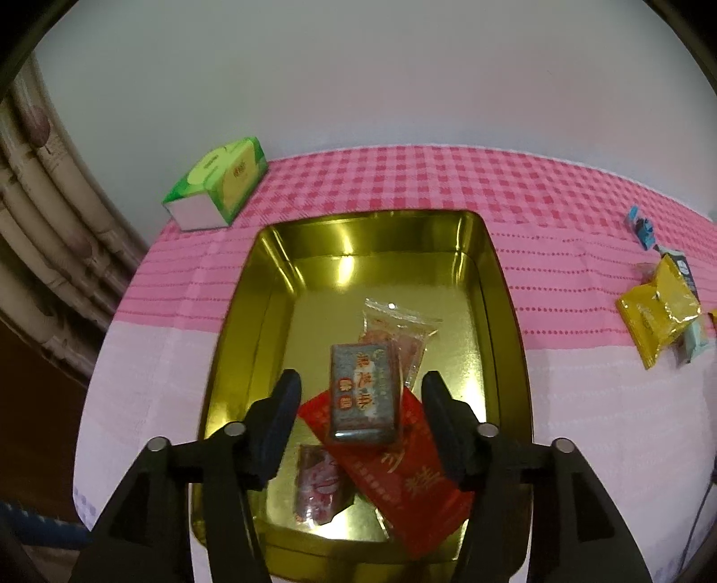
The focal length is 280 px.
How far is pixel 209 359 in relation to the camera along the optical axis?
20.9 cm

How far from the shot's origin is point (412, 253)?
0.752 feet

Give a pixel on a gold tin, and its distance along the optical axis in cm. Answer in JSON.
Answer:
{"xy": [507, 314], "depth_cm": 14.6}

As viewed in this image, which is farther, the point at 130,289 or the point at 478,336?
the point at 130,289

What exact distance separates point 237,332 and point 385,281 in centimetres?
11.9

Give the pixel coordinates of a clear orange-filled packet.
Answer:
(399, 332)

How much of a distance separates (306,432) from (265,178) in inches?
13.39

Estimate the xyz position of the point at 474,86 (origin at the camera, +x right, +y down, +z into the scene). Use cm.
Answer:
(15.0, -28.0, 25.3)

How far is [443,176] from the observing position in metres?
0.291

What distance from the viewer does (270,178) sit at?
13.80 inches

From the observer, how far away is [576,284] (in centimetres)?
18.9

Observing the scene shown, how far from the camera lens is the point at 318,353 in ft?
0.641

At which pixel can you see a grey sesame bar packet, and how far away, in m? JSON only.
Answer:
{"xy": [364, 399], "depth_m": 0.120}

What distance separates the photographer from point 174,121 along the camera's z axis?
0.318 meters

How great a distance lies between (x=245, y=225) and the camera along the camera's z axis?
0.299 metres

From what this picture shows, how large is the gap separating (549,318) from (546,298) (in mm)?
19

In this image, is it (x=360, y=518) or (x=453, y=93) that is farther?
(x=453, y=93)

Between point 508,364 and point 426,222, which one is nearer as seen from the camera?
point 508,364

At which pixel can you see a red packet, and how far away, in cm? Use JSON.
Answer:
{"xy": [412, 485], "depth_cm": 10.7}

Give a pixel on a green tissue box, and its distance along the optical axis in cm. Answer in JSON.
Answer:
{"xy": [220, 184], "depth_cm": 27.4}

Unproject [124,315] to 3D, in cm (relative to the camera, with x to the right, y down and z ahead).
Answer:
(-30.2, 1.7, 26.0)

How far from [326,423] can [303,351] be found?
0.072 meters
